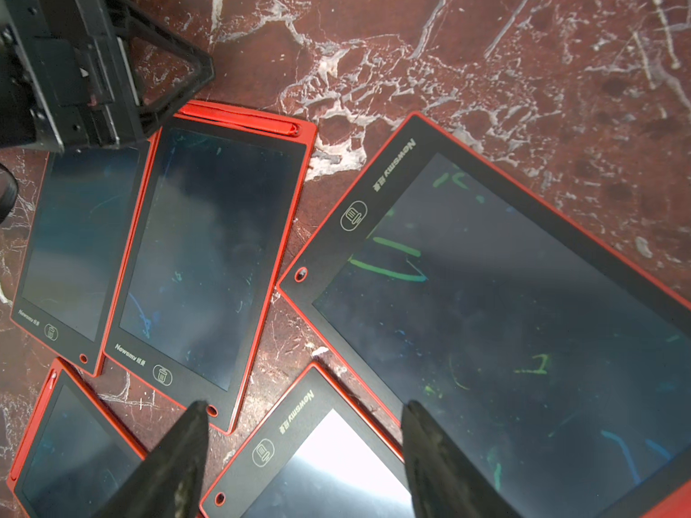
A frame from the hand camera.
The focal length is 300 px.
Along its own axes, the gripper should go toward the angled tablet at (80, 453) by 205 millimeters left and 198 millimeters down.
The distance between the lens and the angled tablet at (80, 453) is 279 millimeters.
